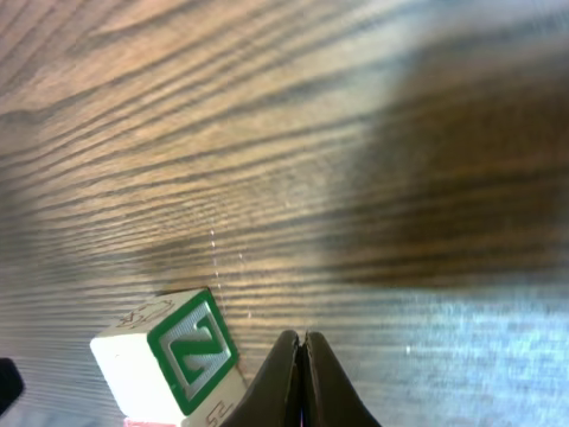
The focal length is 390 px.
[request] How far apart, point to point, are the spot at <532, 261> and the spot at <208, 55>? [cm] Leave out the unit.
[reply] 9.9
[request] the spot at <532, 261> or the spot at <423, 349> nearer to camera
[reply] spot at <532, 261>
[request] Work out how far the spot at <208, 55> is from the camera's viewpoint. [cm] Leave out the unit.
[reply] 10.9
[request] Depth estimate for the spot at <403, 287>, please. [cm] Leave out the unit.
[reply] 10.3
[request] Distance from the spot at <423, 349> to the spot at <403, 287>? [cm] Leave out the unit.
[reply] 1.9
